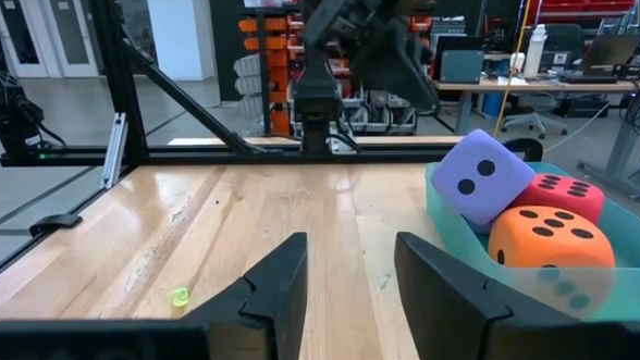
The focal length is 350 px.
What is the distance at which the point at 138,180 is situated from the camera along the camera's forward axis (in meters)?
0.65

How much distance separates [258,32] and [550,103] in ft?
10.89

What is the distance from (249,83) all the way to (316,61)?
220.4cm

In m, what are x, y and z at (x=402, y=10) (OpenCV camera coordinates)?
(0.079, -0.164, 0.346)

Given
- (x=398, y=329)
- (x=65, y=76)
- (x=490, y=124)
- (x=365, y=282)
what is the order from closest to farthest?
(x=398, y=329) → (x=365, y=282) → (x=490, y=124) → (x=65, y=76)

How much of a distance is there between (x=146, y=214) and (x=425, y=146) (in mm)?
553

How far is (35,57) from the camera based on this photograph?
4871 mm

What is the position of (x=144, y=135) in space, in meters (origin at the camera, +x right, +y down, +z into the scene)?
(-0.349, -0.088, 0.703)

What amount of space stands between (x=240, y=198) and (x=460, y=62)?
1.93m

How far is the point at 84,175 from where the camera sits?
276.1cm

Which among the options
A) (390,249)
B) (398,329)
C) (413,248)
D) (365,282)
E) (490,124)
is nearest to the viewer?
(413,248)

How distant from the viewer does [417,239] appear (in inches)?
3.95

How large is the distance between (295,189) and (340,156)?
0.480 ft

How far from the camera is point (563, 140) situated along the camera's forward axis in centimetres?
330.8

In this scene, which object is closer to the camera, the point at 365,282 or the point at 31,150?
the point at 365,282

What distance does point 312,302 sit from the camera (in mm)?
355

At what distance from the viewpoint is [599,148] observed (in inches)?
124.51

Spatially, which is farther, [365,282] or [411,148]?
[411,148]

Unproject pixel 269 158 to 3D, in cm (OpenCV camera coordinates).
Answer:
(-10.0, -4.3, 70.6)

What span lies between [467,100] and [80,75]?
5365 mm

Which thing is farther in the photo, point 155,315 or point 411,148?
point 411,148

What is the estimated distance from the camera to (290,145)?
75.9cm

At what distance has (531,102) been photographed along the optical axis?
154.05 inches
